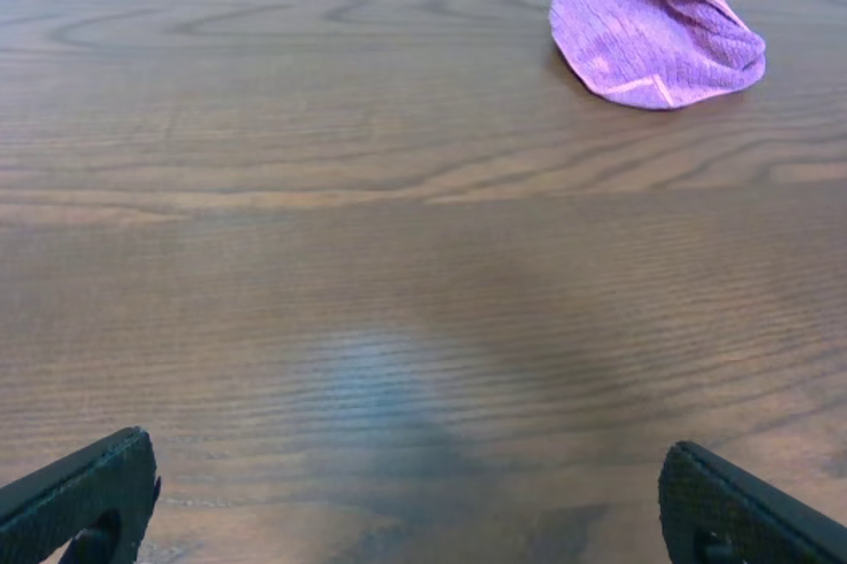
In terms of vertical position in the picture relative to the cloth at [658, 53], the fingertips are further down.
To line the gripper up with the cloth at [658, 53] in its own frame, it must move 7 centimetres up.
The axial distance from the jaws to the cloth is 34 centimetres.
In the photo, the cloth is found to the right of the gripper.
